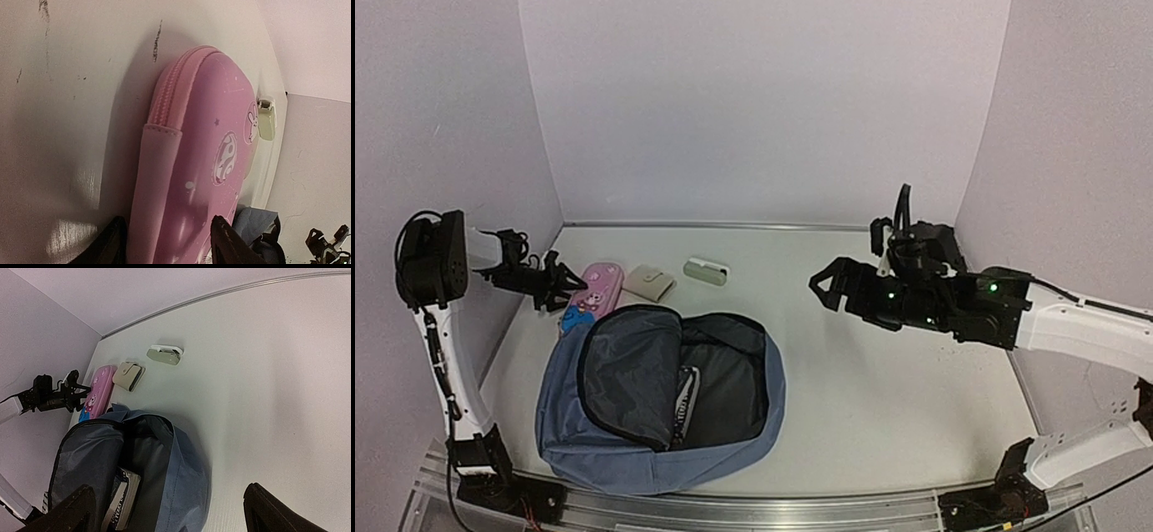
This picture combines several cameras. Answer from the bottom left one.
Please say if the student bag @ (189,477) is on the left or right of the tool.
right
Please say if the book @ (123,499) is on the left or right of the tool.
left
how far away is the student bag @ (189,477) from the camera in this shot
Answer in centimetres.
25.9
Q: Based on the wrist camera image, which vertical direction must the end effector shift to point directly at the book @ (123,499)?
down
